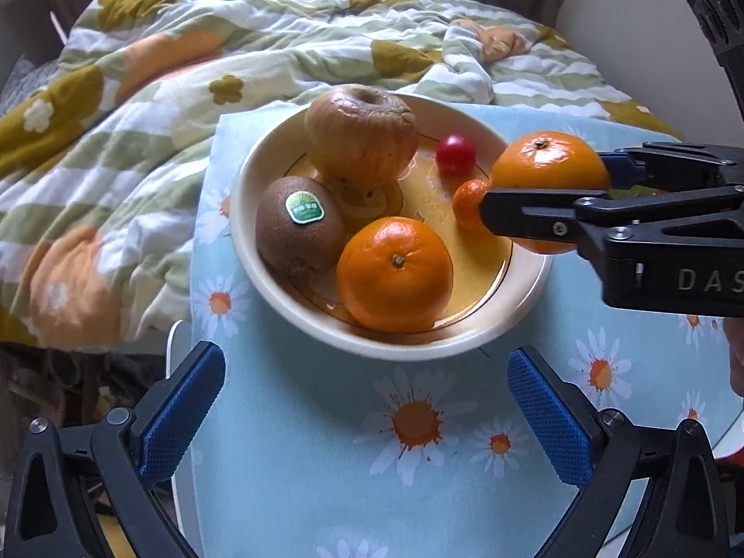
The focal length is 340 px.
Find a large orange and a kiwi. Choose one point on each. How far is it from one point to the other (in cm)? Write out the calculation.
Large orange: pixel (395, 271), depth ≈ 14.8 cm
Kiwi: pixel (298, 222), depth ≈ 16.6 cm
Difference in the image plane ≈ 5.3 cm
Depth difference = 16.6 - 14.8 = 1.8 cm
Straight-line distance = sqrt(difference in the image plane^2 + depth difference^2) = sqrt(5.3^2 + 1.8^2) = 5.6 cm
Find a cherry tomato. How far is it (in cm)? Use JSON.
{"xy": [456, 151], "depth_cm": 22.2}
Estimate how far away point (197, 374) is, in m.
0.088
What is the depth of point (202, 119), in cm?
51.5
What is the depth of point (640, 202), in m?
0.076
